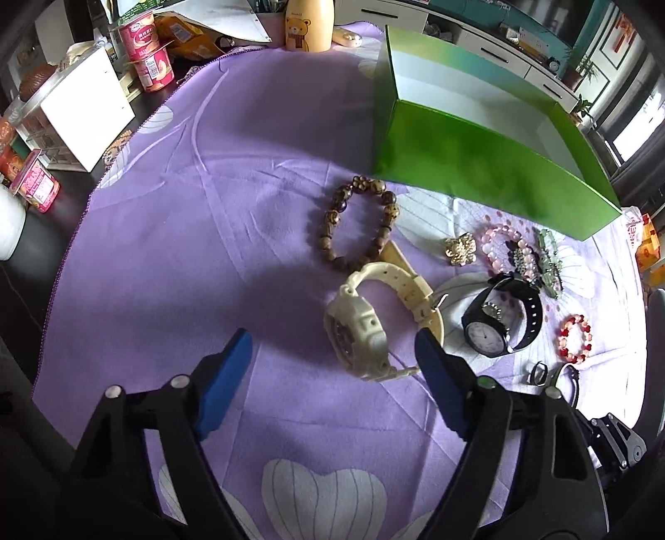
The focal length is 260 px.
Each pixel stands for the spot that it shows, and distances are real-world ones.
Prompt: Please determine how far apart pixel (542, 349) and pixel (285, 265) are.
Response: Around 211mm.

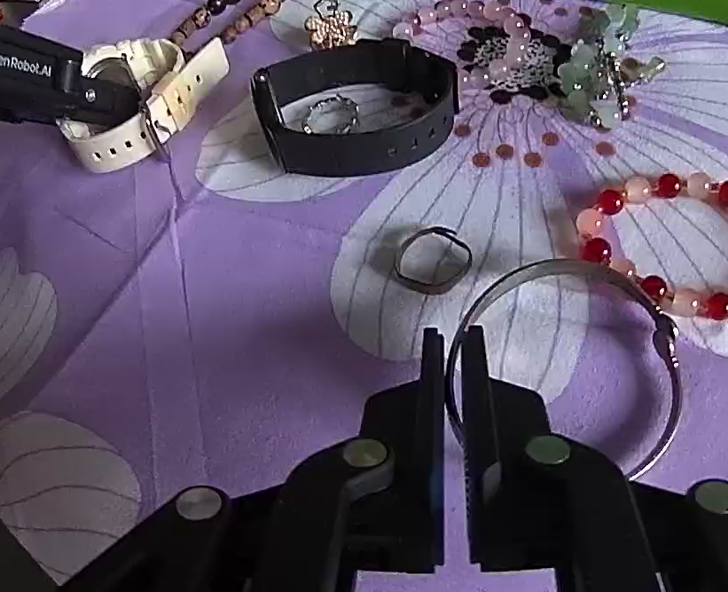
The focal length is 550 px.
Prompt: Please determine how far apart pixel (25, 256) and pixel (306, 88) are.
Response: Around 143mm.

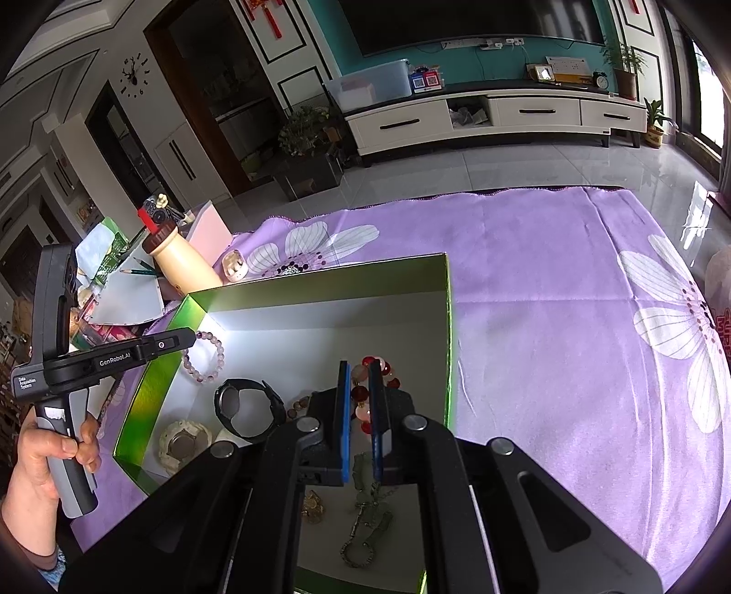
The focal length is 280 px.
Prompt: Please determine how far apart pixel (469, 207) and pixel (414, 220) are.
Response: Around 75mm.

